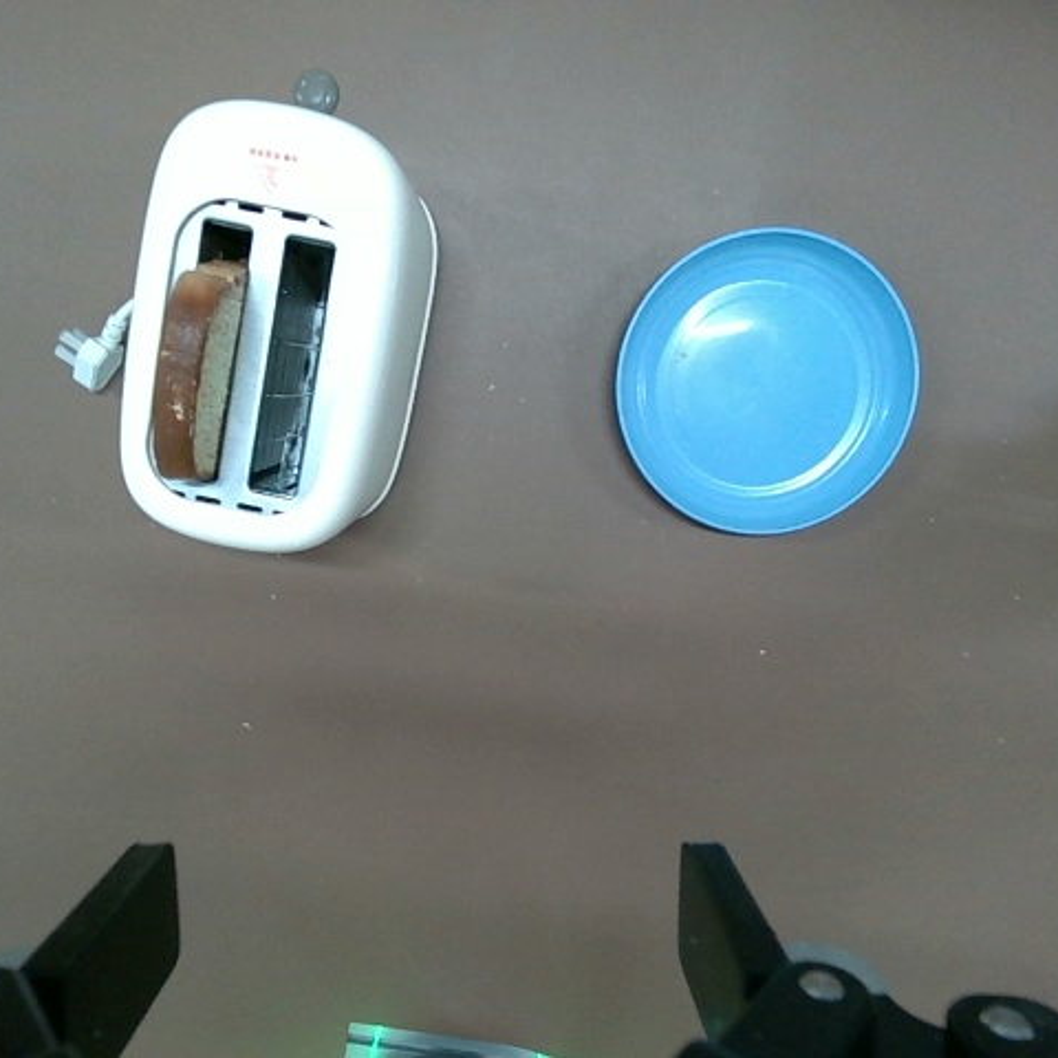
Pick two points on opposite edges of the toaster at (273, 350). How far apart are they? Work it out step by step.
True size: about 21.6 cm
Edge pixels: (240, 548), (313, 111)
Size in pixels = sqrt((313 - 240)^2 + (548 - 111)^2) = 443 px
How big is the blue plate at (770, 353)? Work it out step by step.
True size: about 19.6 cm
Edge pixels: (767, 230), (767, 532)
Size in pixels = 532 - 230 = 302 px
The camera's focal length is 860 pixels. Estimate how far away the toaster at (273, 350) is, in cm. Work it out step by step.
Distance = focal length * true size / size in pixels = 860 * 21.6 / 443 = 41.9 cm
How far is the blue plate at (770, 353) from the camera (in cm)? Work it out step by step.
Distance = focal length * true size / size in pixels = 860 * 19.6 / 302 = 55.8 cm
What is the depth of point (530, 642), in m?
0.61
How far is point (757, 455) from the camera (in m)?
0.58
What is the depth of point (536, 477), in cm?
59.3
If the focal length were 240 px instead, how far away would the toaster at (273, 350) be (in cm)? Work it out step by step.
Distance = focal length * true size / size in pixels = 240 * 21.6 / 443 = 11.7 cm
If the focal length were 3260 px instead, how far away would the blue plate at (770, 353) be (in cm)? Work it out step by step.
Distance = focal length * true size / size in pixels = 3260 * 19.6 / 302 = 211.6 cm
